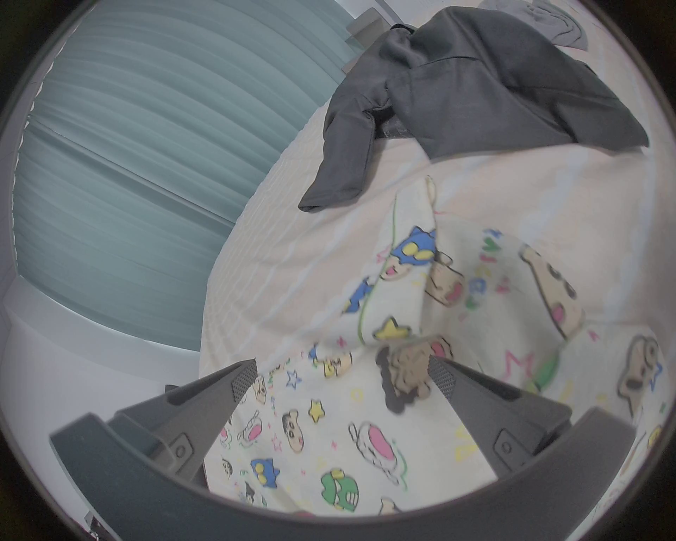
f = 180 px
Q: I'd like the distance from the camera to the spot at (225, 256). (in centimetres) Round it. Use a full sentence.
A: Relative to the camera, the spot at (225, 256) sits at a depth of 83cm.
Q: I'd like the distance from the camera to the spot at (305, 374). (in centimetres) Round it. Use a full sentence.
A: Relative to the camera, the spot at (305, 374) sits at a depth of 18cm.
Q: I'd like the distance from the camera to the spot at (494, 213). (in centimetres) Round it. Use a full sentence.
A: Relative to the camera, the spot at (494, 213) sits at a depth of 11cm.
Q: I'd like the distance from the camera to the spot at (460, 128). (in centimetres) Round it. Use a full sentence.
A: Relative to the camera, the spot at (460, 128) sits at a depth of 11cm.
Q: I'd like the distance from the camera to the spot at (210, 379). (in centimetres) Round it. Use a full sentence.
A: Relative to the camera, the spot at (210, 379) sits at a depth of 6cm.
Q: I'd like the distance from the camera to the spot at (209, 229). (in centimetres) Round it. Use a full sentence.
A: Relative to the camera, the spot at (209, 229) sits at a depth of 111cm.
